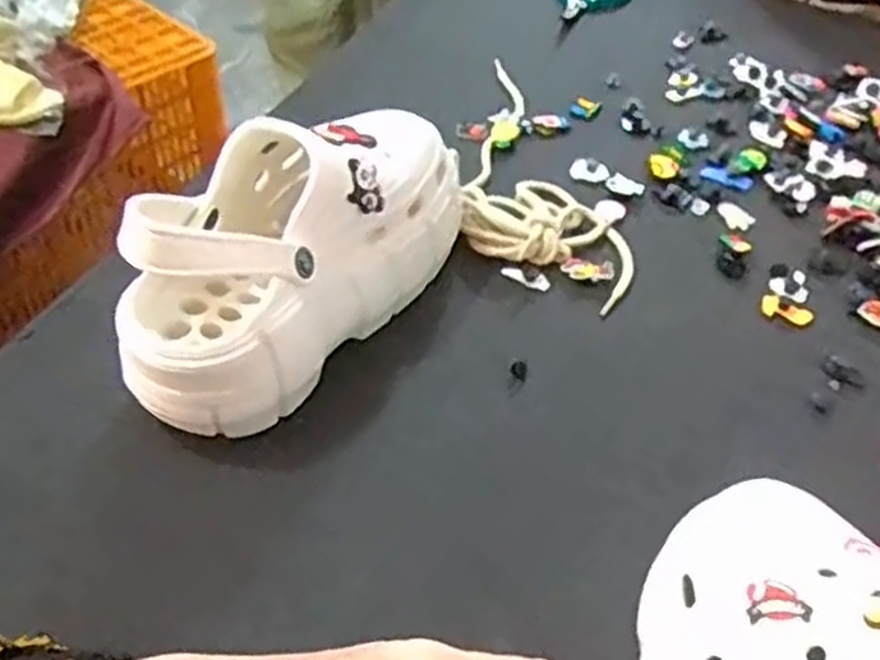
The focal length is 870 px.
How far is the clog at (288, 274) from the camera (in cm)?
48.1
